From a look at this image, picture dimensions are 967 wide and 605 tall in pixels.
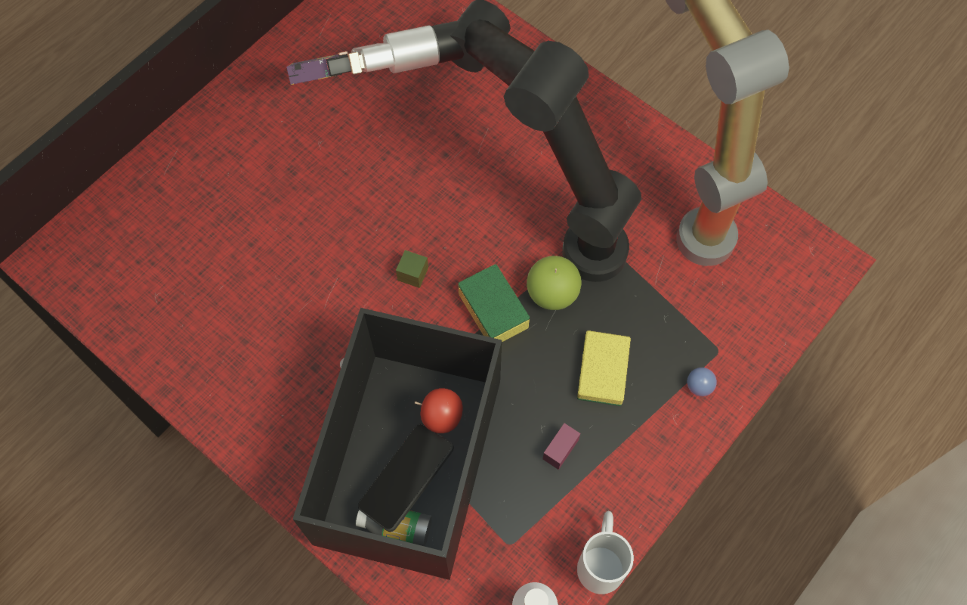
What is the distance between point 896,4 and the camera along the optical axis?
9.915 ft

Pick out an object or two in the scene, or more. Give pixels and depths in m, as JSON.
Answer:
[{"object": "box", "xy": [309, 69], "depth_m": 1.613}, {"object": "block", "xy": [561, 446], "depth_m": 1.510}]

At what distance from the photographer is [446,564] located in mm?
1359

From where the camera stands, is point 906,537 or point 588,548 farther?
point 906,537

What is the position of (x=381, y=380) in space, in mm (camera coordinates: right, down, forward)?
(-154, 117, 1584)

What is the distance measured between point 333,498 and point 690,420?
1.751ft

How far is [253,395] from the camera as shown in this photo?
5.176 ft

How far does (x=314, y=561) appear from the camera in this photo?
238.8cm

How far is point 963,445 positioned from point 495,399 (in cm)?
90.5

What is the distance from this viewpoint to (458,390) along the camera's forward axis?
1.578 metres

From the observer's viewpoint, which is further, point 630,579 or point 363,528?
point 630,579

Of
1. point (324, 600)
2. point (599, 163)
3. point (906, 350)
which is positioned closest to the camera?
point (599, 163)

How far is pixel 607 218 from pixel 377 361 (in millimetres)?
407

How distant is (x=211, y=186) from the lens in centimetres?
172.3

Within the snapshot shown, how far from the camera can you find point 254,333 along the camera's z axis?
5.310 ft

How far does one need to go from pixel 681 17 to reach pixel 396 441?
1904mm

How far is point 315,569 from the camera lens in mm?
2380

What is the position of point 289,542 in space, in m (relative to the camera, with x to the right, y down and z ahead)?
(-0.441, 0.546, 2.405)
